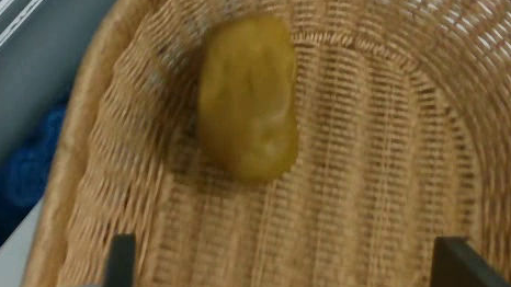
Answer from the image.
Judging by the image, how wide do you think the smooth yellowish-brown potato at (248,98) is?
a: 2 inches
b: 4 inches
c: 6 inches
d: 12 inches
a
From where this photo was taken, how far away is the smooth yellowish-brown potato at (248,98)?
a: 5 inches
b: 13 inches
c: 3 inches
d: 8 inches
b
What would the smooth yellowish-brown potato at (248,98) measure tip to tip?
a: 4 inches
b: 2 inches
a
